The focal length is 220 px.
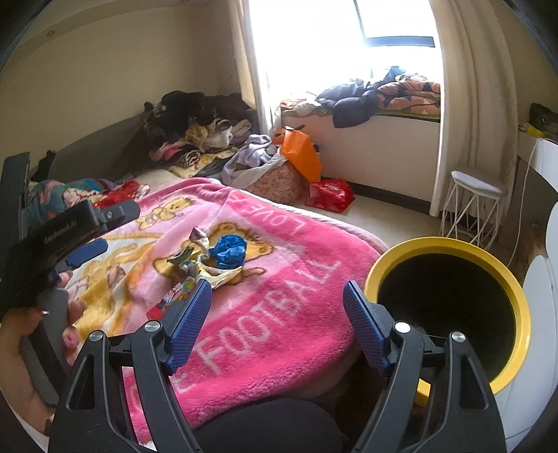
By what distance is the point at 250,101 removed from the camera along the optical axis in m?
1.702

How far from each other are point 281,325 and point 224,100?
6.744 ft

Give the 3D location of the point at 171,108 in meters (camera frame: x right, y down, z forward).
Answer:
(-0.894, -1.018, 1.436)

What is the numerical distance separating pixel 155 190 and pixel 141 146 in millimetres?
1225

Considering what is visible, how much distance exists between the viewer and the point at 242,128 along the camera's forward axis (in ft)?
5.761

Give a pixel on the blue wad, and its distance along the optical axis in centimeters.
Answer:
[228,251], 34.8 centimeters

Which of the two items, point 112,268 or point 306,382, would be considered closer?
point 306,382

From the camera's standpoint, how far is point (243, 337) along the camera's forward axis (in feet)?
0.752

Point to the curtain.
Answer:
(464, 104)

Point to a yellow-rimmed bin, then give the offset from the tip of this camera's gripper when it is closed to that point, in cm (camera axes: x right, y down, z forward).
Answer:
(450,296), offset (30.0, 8.2, 14.0)

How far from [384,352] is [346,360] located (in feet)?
0.664

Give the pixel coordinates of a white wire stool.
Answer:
(470, 202)

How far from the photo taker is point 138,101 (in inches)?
65.37

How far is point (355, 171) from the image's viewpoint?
1530 millimetres

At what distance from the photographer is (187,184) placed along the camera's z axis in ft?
2.655

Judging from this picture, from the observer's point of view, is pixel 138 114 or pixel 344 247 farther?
pixel 138 114

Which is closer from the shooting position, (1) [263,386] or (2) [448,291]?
(1) [263,386]

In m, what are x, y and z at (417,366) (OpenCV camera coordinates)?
(0.048, 0.047, 0.050)

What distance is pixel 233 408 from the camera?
152 mm

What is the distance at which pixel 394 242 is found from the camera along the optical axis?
108.2 centimetres

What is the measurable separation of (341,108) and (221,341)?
154.3 centimetres
